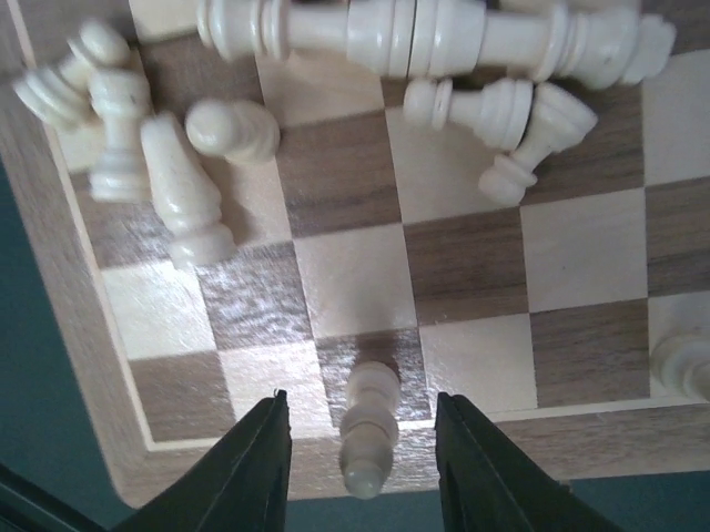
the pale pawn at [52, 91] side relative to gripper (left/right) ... Left
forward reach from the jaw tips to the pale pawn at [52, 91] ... 1.6 inches
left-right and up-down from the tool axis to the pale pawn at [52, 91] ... Left 3.0 inches, then up 2.5 inches
